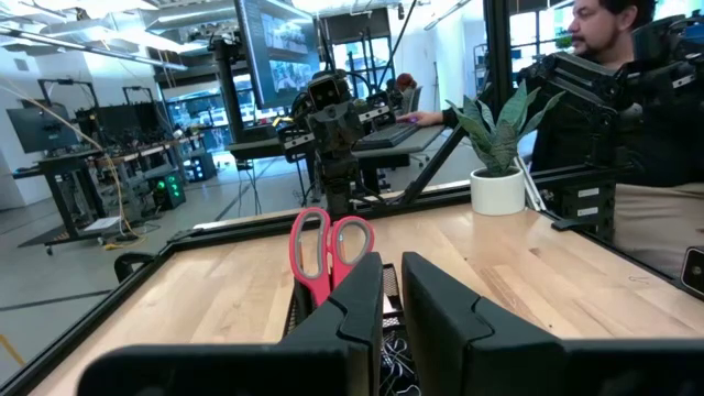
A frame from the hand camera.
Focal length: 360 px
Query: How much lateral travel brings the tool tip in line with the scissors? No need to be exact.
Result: Left 0.04 meters.
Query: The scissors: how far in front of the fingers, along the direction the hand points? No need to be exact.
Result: Approx. 0.16 meters.
